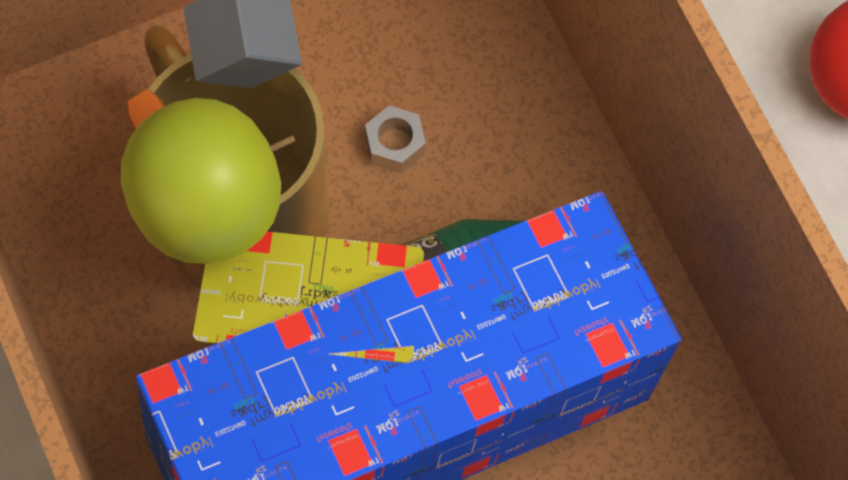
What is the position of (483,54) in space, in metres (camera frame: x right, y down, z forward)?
(0.029, -0.089, 0.973)

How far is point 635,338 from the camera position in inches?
31.41

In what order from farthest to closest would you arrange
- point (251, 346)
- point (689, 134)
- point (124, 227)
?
point (124, 227)
point (689, 134)
point (251, 346)

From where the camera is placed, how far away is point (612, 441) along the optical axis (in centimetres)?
90.7

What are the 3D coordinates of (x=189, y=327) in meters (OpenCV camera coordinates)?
(-0.107, 0.040, 0.922)

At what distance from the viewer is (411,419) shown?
777mm

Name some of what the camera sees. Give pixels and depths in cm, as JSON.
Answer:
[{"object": "nut", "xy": [400, 123], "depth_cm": 95.1}, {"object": "cube", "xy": [241, 40], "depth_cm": 81.7}]

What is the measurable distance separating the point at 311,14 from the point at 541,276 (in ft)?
0.772

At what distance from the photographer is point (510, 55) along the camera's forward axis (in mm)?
973

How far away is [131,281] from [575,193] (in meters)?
0.210

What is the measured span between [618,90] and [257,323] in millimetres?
226

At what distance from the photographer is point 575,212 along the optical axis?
818 mm

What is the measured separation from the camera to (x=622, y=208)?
946 millimetres

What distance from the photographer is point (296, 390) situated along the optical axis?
0.778m

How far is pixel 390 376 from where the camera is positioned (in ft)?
2.571

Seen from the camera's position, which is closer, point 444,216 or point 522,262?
point 522,262

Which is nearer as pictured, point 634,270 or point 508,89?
point 634,270

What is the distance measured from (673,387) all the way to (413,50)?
0.672ft
